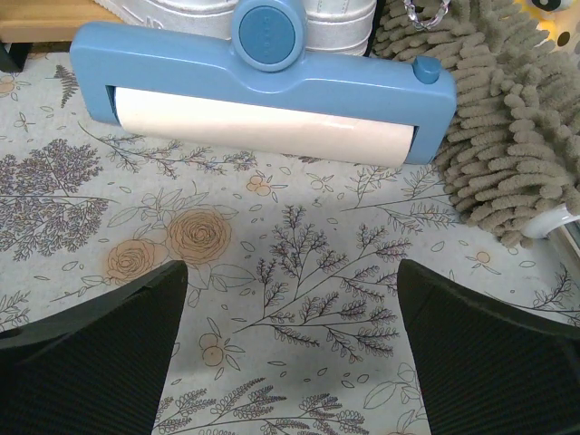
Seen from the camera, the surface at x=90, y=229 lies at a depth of 21.4 cm.
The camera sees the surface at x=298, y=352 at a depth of 19.3 cm.
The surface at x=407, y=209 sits 24.1 cm from the camera.
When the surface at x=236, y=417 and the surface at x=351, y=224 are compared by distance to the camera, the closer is the surface at x=236, y=417.
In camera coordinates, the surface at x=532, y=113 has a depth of 20.2 cm.
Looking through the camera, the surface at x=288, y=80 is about 20.2 cm away.
